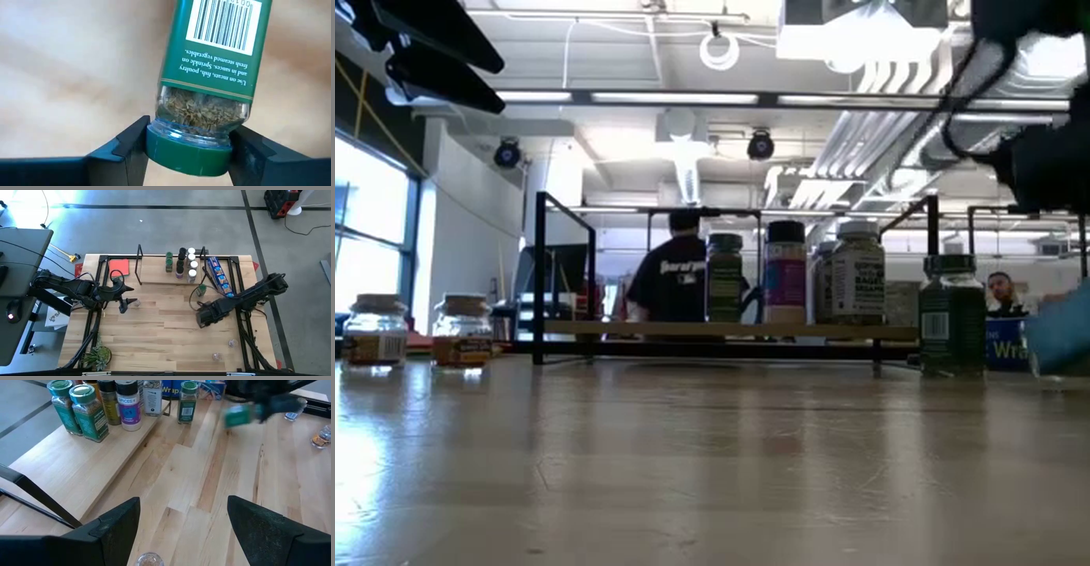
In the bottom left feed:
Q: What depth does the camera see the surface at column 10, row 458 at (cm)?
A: Looks like 142.7 cm.
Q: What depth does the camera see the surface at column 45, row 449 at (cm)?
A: Looks like 35.4 cm.
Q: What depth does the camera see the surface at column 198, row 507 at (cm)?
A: Looks like 34.3 cm.
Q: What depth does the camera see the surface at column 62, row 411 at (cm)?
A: Looks like 33.3 cm.
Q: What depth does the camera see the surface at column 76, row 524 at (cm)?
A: Looks like 26.3 cm.
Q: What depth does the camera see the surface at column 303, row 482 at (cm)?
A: Looks like 39.3 cm.
